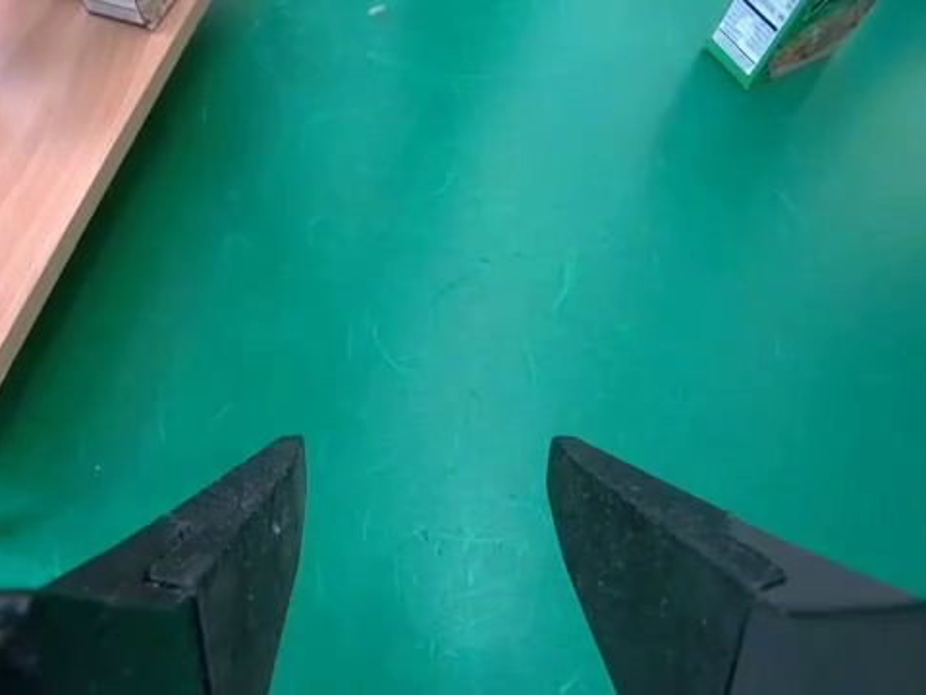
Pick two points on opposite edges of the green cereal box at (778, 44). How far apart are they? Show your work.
True size ~ 8.0 cm
Endpoints: (708, 44), (842, 44)
Size in pixels = 842 - 708 = 134 px
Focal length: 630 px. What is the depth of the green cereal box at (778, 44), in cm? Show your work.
Depth = focal length * true size / size in pixels = 630 * 8.0 / 134 = 37.6 cm
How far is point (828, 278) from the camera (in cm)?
33.2
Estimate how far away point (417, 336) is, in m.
0.32
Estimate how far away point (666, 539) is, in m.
0.07
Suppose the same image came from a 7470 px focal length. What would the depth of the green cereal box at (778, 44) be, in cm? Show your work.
Depth = focal length * true size / size in pixels = 7470 * 8.0 / 134 = 446.0 cm
